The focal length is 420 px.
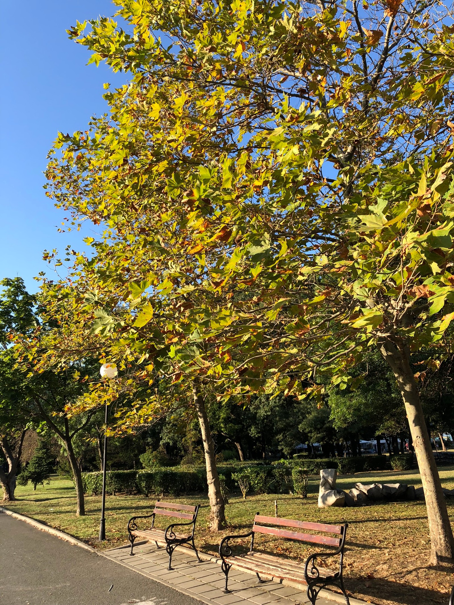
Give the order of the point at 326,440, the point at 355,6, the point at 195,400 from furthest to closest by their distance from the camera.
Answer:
the point at 326,440, the point at 195,400, the point at 355,6

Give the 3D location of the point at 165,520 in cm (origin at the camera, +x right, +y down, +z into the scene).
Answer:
(-169, 600, 1163)

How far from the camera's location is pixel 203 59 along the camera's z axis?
480 cm

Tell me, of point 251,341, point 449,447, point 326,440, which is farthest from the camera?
point 449,447

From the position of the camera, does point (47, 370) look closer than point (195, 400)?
No

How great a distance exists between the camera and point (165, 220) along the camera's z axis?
204 inches

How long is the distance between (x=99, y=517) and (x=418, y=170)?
13.2 meters

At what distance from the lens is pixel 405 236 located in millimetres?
2814

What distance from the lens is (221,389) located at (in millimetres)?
5734

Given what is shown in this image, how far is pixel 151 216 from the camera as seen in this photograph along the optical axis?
256 inches

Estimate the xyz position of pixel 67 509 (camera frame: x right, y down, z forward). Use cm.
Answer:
(-597, 775, 1580)

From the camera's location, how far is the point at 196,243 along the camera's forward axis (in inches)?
212

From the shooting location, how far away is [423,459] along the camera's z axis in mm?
5691

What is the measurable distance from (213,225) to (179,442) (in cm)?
2699

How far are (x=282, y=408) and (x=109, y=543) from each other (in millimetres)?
24657

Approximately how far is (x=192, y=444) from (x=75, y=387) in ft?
47.3

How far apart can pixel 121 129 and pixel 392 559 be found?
22.2 feet

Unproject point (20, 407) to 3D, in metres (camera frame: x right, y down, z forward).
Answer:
(-7.04, 3.58, 14.41)

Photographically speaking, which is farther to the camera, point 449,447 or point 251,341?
point 449,447

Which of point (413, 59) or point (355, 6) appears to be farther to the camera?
point (355, 6)

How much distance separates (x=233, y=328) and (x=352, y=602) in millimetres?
3382

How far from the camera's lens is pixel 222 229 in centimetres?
375

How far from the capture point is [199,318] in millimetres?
4051
